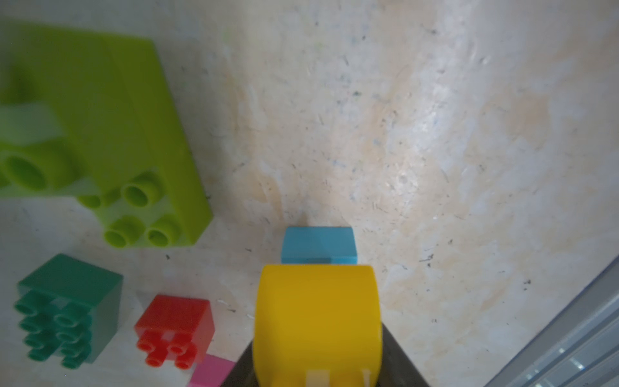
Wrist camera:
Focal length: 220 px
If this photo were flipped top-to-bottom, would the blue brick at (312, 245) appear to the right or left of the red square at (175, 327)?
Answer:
Right
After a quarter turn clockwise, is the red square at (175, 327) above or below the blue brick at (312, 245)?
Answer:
Above
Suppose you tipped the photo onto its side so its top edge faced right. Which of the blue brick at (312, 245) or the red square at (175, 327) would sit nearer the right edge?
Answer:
The blue brick
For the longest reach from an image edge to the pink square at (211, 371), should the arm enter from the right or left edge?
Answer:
Right
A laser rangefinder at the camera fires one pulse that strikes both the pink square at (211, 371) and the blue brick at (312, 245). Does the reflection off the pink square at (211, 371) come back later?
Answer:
Yes
